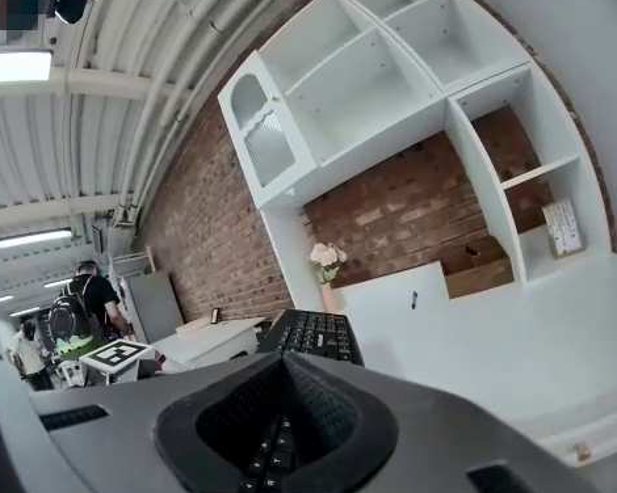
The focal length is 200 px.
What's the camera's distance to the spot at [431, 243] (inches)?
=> 29.6 in.
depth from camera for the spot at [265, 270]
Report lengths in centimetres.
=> 125.9 cm.
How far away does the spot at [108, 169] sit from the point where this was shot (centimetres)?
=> 170.8 cm.
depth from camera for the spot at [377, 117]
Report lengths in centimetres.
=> 71.4 cm.
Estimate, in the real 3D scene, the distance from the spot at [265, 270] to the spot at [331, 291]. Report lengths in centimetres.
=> 55.6 cm.
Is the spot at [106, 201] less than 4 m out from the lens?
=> Yes.
